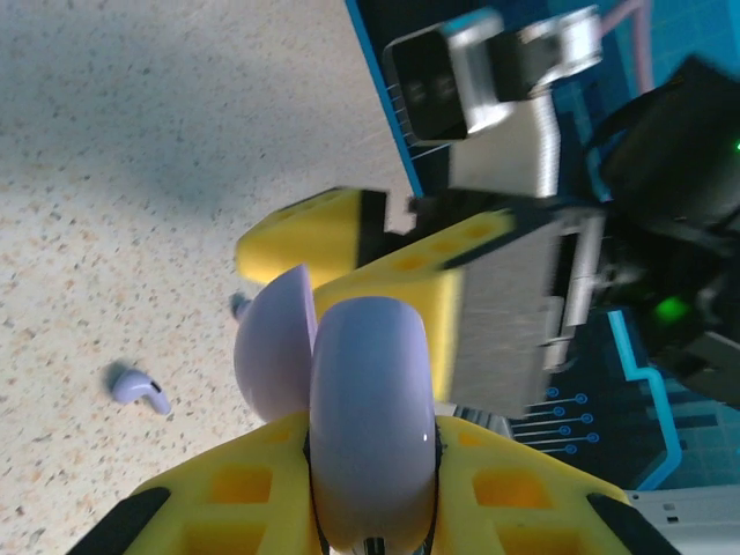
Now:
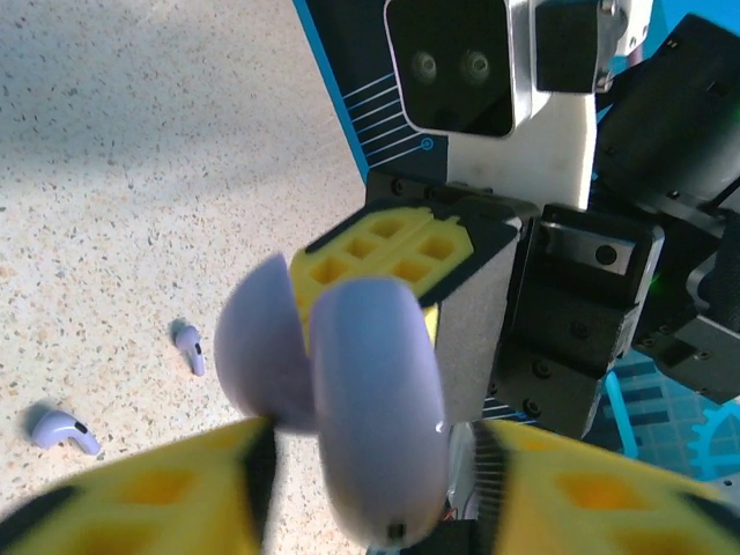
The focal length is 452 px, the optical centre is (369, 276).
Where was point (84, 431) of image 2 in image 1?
[158, 391]
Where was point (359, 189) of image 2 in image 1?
[402, 178]
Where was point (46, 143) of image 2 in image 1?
[124, 118]
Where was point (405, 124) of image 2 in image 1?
hidden
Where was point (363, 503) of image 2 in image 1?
moved
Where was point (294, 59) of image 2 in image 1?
[342, 49]
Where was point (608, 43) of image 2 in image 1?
moved
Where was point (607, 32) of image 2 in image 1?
moved
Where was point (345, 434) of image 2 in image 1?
on the gripper
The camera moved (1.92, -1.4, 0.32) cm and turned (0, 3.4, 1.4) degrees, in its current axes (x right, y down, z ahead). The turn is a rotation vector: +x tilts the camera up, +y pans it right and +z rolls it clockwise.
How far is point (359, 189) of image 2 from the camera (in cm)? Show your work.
Same point in image 1: (402, 178)
Lens distortion: small
Corrected for the turn = (402, 178) rotated by (0, -3.4, -1.4) degrees = (373, 178)
Parallax in x = 373 - 359 = 14 px
Pixels from centre = 373 - 369 = 4 px
Depth = (focal length × move right - pixels from centre × move ahead) / parallax = (452 × 1.92 - 4 × 0.32) / 14 = (867.84 - 1.28) / 14 = 866.56 / 14 = 61.9 cm
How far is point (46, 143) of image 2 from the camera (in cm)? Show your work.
Same point in image 1: (124, 118)
Lens distortion: small
Corrected for the turn = (124, 118) rotated by (0, -3.4, -1.4) degrees = (84, 119)
Parallax in x = 84 - 46 = 38 px
Pixels from centre = 84 - 369 = -285 px
Depth = (focal length × move right - pixels from centre × move ahead) / parallax = (452 × 1.92 - (-285) × 0.32) / 38 = (867.84 - (-91.2)) / 38 = 959.04 / 38 = 25.2 cm
